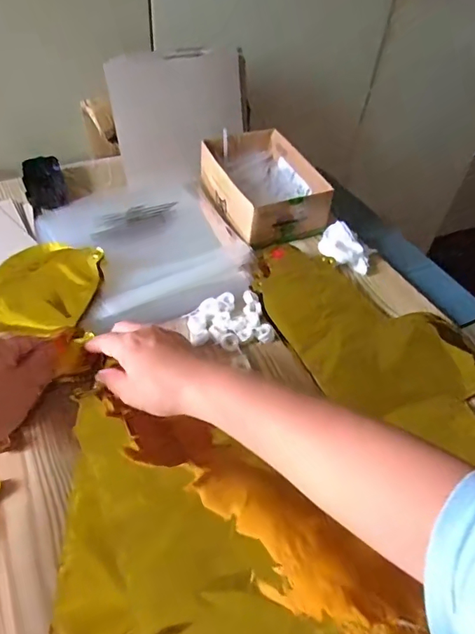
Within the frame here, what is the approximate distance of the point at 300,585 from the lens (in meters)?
0.352

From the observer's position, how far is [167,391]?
1.186ft

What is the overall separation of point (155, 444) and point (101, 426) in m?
0.053

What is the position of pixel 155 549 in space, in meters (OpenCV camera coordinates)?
(-0.065, 0.185, 0.360)

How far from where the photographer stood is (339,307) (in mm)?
519

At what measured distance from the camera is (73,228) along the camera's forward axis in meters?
0.594

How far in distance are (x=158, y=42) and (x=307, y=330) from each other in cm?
51.0

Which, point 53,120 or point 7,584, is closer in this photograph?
point 7,584

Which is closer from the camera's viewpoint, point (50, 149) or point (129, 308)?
point (129, 308)

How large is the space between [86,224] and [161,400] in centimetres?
33.4

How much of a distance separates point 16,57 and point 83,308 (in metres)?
0.404

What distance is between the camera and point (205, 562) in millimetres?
357

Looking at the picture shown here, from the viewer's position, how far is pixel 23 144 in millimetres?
687

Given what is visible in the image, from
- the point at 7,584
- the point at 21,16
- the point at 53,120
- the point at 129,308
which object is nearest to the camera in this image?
the point at 7,584

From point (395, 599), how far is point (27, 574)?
0.279 meters

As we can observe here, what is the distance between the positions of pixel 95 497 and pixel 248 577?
0.143 meters

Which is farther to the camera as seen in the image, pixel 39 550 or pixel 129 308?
pixel 129 308

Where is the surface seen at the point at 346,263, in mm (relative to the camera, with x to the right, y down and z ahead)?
(145, -71, 602)

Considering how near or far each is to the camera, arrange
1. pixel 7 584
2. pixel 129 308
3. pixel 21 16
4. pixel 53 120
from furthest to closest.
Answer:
pixel 53 120 → pixel 21 16 → pixel 129 308 → pixel 7 584

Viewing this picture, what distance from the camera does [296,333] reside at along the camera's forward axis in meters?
0.508

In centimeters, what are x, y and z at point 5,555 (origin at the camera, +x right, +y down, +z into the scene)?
(-17.8, 18.3, 34.7)

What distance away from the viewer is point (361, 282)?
59.2 centimetres

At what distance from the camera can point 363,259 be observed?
59.8 centimetres
